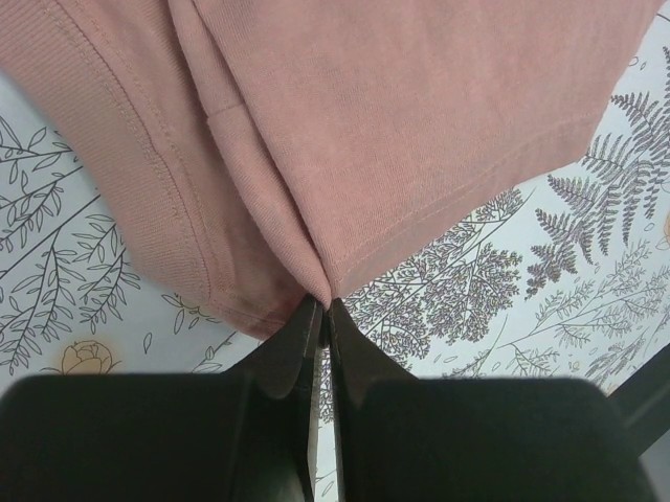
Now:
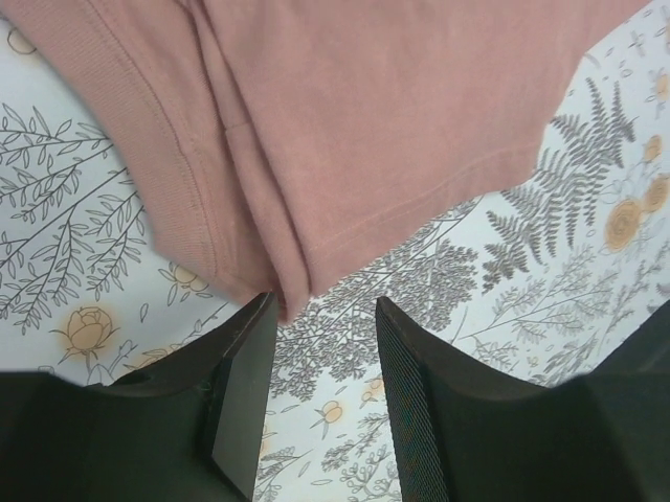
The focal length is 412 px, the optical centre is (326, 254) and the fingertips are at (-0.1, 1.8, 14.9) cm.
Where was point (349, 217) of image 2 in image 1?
[376, 219]
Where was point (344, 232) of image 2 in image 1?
[372, 239]
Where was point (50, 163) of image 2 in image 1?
[25, 181]
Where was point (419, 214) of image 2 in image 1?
[460, 207]
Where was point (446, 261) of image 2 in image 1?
[487, 267]
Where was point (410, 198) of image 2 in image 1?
[451, 189]
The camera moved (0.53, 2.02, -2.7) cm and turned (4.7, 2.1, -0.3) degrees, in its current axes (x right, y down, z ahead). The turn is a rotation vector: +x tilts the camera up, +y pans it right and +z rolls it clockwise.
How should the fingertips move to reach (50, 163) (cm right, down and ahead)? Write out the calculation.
Match in image 1: (25, 181)
Lens distortion: small
With the camera's turn undone = (25, 181) rotated by (-4.7, -2.1, 0.3) degrees = (5, 212)
Parallax in y = 212 - 163 = 49 px
Pixels from centre = 212 - 254 = -42 px
Depth = (focal length × move down - pixels from centre × move ahead) / parallax = (412 × 2.02 - (-42) × (-2.7)) / 49 = (832.24 - 113.4) / 49 = 718.84 / 49 = 14.7 cm
Right of the camera ≈ -10.0 cm
Down from the camera ≈ -3.3 cm
Offset = (right, down, depth) - fingertips = (-10.0, -3.3, 14.7) - (-0.1, 1.8, 14.9) = (-9.9, -5.1, -0.2) cm
Between the fingers? no
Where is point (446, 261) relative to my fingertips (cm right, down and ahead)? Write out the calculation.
Match in image 1: (487, 267)
Lens distortion: small
With the camera's turn undone = (487, 267) rotated by (-4.7, -2.1, 0.3) degrees = (471, 301)
Parallax in y = 301 - 261 = 40 px
Pixels from centre = 301 - 254 = 47 px
Depth = (focal length × move down - pixels from centre × move ahead) / parallax = (412 × 2.02 - 47 × (-2.7)) / 40 = (832.24 - (-126.9)) / 40 = 959.14 / 40 = 24.0 cm
Right of the camera = (x - centre x) × depth / focal length = (446 - 326) × 24.0 / 412 = 7.0 cm
Down from the camera = (y - centre y) × depth / focal length = (261 - 254) × 24.0 / 412 = 0.4 cm
Offset = (right, down, depth) - fingertips = (7.0, 0.4, 24.0) - (-0.1, 1.8, 14.9) = (7.1, -1.4, 9.1) cm
Between the fingers? no
